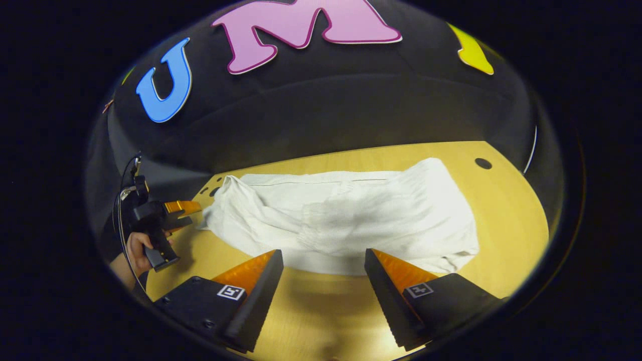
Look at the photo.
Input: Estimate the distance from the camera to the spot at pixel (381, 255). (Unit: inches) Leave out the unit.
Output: 4.8
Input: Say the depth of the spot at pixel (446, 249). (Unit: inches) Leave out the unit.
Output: 5.6
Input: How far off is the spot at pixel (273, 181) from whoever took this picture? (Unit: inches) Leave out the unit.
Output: 16.8
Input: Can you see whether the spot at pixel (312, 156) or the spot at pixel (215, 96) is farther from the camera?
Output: spot at pixel (312, 156)
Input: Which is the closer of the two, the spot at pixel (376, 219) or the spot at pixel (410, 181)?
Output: spot at pixel (376, 219)
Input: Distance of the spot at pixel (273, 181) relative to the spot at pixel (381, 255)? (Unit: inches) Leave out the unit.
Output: 14.4
